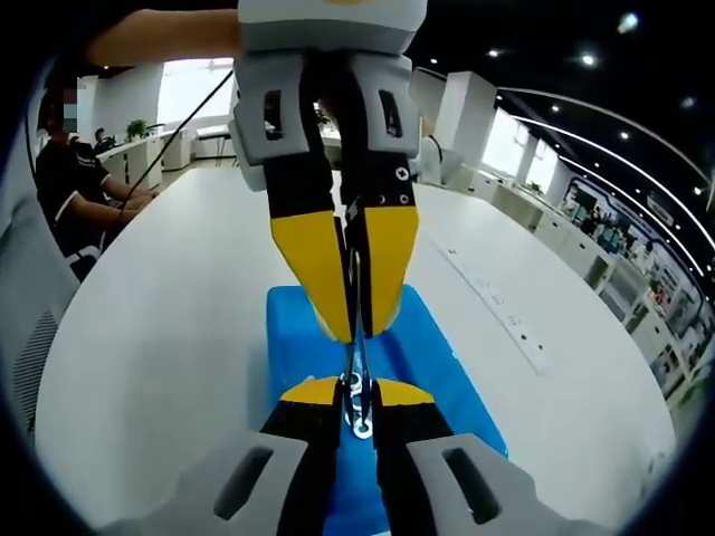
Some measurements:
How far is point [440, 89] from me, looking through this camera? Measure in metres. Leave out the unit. 3.390
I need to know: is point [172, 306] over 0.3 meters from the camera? no
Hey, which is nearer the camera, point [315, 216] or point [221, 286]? point [315, 216]
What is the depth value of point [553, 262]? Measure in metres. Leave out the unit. 0.542
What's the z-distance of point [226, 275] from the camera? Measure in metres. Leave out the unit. 0.237
